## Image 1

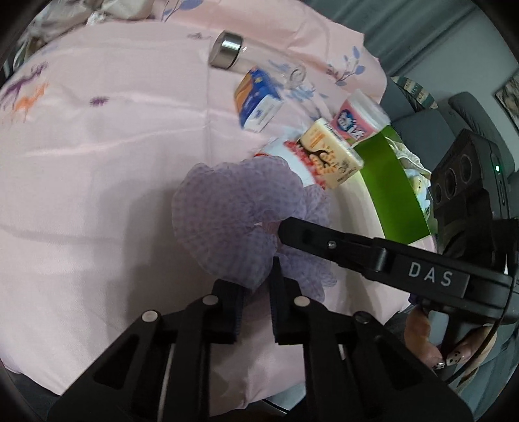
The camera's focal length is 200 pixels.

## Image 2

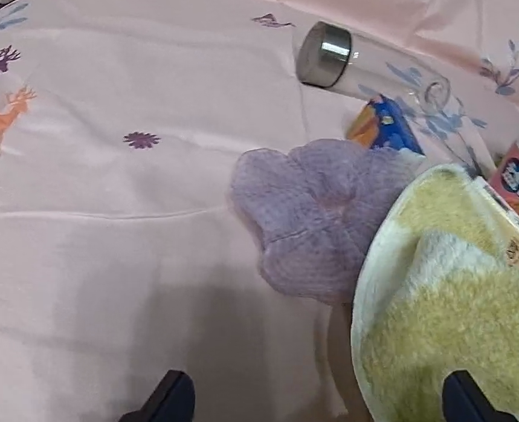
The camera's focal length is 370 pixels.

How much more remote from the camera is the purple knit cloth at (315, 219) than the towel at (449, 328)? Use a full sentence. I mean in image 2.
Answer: The additional distance from the camera to the purple knit cloth at (315, 219), beyond the towel at (449, 328), is 3.1 inches.
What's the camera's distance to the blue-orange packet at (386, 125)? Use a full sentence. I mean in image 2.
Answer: The camera depth at the blue-orange packet at (386, 125) is 10.1 inches.
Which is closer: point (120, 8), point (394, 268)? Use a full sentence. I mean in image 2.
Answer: Of point (120, 8) and point (394, 268), the lower depth value goes to point (394, 268).
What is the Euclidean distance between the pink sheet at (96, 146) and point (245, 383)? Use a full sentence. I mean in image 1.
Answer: Between the pink sheet at (96, 146) and point (245, 383), the distance is 8.3 inches.
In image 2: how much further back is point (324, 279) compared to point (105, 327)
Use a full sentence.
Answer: Along the depth axis, point (324, 279) lies beyond point (105, 327) by 1.5 inches.
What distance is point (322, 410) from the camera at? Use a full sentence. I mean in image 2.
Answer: From the lens, point (322, 410) is about 6.1 inches away.
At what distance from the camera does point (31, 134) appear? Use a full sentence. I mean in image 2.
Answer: Point (31, 134) is at a depth of 8.7 inches.
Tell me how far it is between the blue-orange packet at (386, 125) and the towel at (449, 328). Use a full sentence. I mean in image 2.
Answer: The estimated distance from the towel at (449, 328) to the blue-orange packet at (386, 125) is 6.9 inches.
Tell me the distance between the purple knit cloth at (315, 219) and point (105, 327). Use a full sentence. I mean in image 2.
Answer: Going straight from the purple knit cloth at (315, 219) to point (105, 327) covers 4.8 inches.
